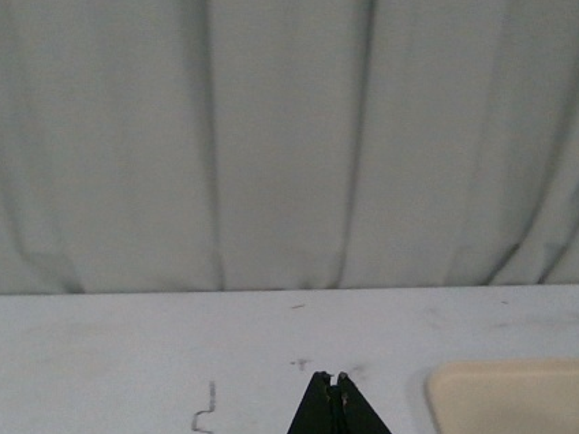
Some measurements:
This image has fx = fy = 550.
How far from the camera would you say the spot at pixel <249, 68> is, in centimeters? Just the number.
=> 41.1
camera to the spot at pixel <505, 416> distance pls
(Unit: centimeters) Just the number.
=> 41.3
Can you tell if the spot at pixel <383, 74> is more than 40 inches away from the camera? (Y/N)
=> N.
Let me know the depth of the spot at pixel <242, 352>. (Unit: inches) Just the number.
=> 18.6
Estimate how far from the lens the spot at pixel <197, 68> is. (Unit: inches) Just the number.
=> 16.4
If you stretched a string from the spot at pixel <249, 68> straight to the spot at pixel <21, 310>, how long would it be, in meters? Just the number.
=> 0.328
